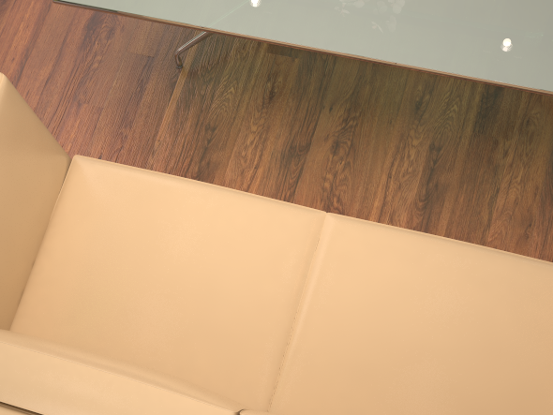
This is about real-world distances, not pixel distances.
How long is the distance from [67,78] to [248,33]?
953mm

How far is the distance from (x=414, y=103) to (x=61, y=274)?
133 centimetres

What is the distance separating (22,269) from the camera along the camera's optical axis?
2.25 meters

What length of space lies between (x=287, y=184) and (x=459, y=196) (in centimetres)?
55

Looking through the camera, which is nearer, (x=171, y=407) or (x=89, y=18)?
(x=171, y=407)

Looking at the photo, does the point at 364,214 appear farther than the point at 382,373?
Yes

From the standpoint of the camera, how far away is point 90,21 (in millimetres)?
3121

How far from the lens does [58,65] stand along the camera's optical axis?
3.05 metres

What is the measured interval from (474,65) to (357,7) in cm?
36

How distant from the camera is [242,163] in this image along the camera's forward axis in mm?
2826

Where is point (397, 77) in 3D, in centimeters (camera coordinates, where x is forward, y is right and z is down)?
(292, 41, -43)

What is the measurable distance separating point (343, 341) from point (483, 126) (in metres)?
1.05

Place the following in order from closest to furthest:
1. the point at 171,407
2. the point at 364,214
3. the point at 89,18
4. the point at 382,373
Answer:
1. the point at 171,407
2. the point at 382,373
3. the point at 364,214
4. the point at 89,18

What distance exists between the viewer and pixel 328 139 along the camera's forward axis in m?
2.84

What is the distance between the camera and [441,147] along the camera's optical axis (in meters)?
2.79

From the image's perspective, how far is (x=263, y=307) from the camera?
217 cm

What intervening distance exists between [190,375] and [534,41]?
1248 mm

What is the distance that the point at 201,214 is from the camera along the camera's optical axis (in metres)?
2.28

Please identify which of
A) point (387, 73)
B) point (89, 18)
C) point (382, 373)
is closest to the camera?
point (382, 373)

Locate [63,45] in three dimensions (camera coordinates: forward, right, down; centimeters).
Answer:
(308, -78, -59)

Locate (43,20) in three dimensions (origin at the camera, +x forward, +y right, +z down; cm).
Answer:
(314, -87, -69)

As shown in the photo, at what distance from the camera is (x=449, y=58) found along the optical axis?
227 centimetres
